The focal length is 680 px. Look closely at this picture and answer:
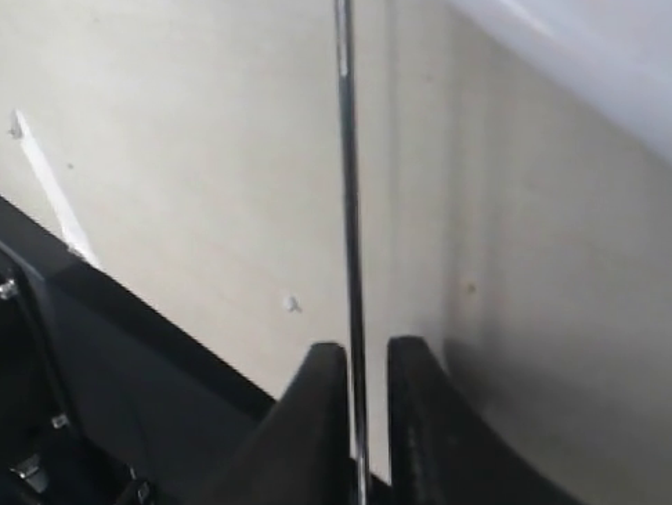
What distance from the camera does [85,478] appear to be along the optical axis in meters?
0.364

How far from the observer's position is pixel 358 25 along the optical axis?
4.18 inches

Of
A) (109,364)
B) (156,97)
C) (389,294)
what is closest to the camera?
(389,294)

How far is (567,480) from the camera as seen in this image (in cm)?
11.3

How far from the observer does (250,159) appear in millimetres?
148

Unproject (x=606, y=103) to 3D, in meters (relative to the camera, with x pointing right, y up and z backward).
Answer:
(0.028, 0.016, -0.070)

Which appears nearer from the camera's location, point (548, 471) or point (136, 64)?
point (548, 471)

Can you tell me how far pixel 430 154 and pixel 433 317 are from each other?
0.031 m

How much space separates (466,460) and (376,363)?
63 millimetres

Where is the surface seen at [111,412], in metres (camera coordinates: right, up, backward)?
(-0.098, -0.070, -0.310)

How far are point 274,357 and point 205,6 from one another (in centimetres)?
8.8

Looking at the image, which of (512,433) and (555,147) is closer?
(555,147)

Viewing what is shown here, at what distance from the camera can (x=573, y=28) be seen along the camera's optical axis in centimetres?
7.0

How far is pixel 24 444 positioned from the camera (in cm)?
32.0

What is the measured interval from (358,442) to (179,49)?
9.3 cm

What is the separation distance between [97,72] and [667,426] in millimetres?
166

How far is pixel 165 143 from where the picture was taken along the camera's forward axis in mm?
177

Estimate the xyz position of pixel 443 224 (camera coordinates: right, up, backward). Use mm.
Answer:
(17, 5, -110)

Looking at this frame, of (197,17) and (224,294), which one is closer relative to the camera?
(197,17)

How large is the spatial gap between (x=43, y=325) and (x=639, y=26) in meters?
0.280

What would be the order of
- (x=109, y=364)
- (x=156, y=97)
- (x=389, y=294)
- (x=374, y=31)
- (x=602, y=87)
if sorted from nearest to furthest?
(x=602, y=87) → (x=374, y=31) → (x=389, y=294) → (x=156, y=97) → (x=109, y=364)

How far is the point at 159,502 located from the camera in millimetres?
357

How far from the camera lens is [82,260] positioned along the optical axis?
0.273 meters
